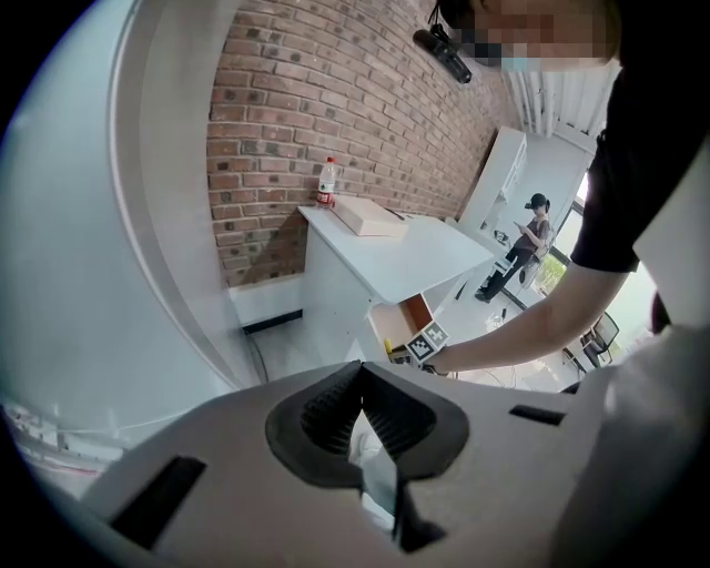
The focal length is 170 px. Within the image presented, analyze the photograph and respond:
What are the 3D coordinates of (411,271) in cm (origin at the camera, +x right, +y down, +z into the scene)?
(16.7, -3.8, 51.0)

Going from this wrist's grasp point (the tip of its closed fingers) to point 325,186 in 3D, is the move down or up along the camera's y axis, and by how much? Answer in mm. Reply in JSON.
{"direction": "up", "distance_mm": 458}

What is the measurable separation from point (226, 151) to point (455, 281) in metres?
1.339

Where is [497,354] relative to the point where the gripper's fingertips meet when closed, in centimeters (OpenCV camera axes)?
(26.9, 8.8, 14.9)

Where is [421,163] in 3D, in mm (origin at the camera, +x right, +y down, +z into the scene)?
(415, -789, 923)

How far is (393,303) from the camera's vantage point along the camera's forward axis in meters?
0.386

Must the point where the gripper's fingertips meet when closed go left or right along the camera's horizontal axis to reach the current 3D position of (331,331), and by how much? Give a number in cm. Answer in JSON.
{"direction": "left", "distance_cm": 12.9}

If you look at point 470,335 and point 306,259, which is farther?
point 470,335

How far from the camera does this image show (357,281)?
0.488 m

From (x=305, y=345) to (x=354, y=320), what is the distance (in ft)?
1.996

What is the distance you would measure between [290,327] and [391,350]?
78.4cm

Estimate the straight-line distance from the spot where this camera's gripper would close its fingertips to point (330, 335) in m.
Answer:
0.696

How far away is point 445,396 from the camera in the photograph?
0.062 metres

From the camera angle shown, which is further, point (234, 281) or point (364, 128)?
point (234, 281)

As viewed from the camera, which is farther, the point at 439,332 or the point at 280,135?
the point at 280,135

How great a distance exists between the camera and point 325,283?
2.198 feet

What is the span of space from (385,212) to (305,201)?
372 millimetres

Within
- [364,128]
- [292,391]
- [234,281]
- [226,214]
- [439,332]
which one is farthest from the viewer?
[234,281]

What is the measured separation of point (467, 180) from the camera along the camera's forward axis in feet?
4.496

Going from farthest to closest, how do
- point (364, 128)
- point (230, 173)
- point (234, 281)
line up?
point (234, 281)
point (364, 128)
point (230, 173)

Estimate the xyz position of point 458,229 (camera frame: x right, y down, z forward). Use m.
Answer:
(1.161, -0.626, 1.706)

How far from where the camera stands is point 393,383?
7.9 cm

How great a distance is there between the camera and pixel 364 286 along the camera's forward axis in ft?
1.529

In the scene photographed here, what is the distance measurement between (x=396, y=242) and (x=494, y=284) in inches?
80.32

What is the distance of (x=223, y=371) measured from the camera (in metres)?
0.175

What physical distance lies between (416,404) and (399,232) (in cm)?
69.8

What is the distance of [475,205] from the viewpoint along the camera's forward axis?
1.491m
